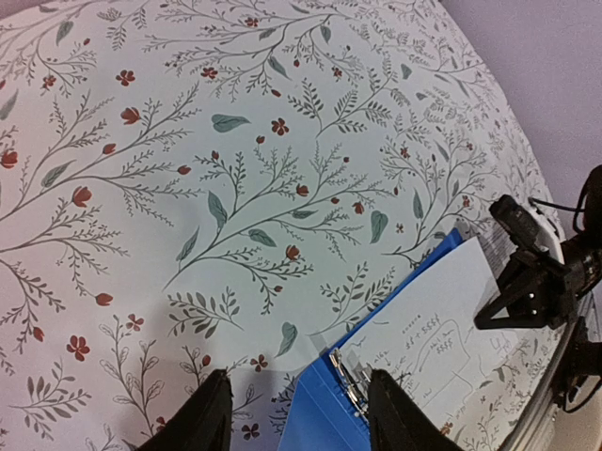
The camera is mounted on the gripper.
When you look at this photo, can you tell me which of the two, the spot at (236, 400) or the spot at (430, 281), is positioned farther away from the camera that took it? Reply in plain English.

The spot at (430, 281) is the more distant one.

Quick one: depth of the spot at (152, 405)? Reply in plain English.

It's 17.9 cm away.

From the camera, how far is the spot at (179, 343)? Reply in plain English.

Depth: 19.8 cm.

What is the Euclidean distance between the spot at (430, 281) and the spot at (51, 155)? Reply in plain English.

My estimate is 35.0 cm.

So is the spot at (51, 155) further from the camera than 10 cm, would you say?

Yes

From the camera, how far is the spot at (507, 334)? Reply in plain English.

The depth is 32.9 cm.

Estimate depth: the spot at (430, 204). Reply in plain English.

Its depth is about 32.5 cm.

